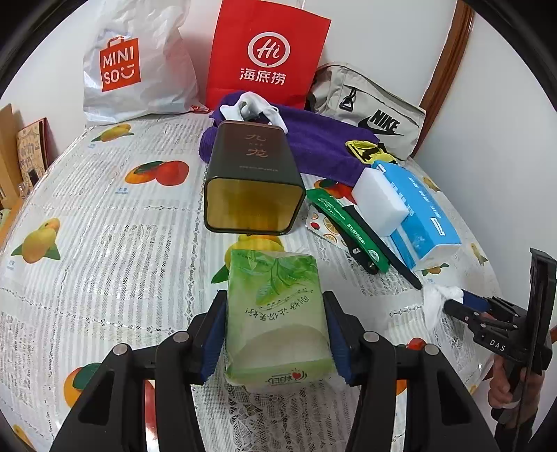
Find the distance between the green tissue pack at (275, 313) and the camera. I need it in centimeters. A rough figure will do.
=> 10cm
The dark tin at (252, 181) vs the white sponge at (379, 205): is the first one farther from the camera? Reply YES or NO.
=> NO
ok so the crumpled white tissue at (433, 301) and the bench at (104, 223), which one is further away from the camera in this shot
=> the crumpled white tissue
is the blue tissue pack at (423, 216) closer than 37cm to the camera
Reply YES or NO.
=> YES
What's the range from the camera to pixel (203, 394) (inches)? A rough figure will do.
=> 4in
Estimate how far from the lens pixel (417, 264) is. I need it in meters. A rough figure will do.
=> 0.21m
